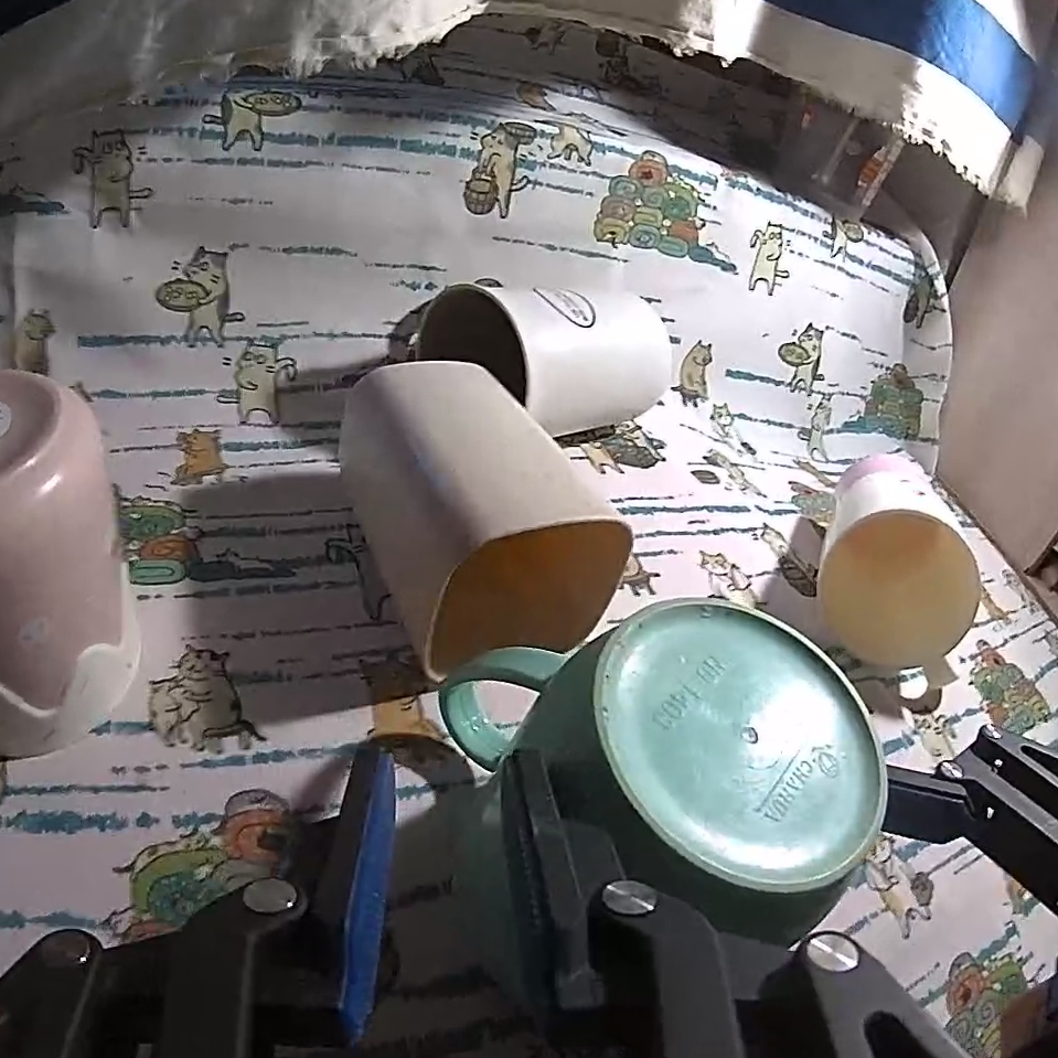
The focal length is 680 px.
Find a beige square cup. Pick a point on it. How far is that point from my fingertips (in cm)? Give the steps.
Where the fingertips would meet: pixel (442, 770), depth ≈ 13.1 cm
Beige square cup: pixel (492, 546), depth ≈ 19.5 cm
Forward = object depth − fingertip depth = 19.5 − 13.1 = 6.4 cm
Right of the fingertips ≈ 1.4 cm
Down from the fingertips ≈ -4.8 cm
Distance = √(forward² + right² + down²) = √(6.4² + 1.4² + (-4.8)²) = 8.1 cm
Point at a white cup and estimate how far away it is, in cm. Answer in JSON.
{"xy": [585, 362], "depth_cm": 28.8}
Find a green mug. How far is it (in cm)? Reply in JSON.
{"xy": [731, 770], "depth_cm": 11.8}
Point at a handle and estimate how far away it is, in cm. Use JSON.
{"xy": [504, 665], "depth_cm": 18.6}
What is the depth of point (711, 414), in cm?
41.4
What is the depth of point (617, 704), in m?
0.124
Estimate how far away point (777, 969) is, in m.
0.066
